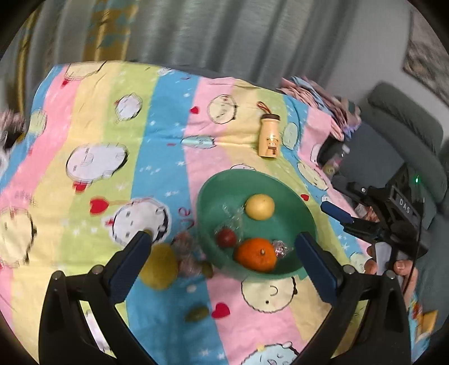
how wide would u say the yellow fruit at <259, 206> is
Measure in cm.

Approximately 5.8 cm.

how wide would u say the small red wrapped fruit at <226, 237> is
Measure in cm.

Approximately 3.3 cm.

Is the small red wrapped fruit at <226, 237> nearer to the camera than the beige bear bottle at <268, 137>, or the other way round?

The small red wrapped fruit.

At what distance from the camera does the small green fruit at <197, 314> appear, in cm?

Approximately 17.4 cm.

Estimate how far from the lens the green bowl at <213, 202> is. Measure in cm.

Approximately 31.1 cm.

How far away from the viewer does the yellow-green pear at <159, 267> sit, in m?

Approximately 0.179 m.

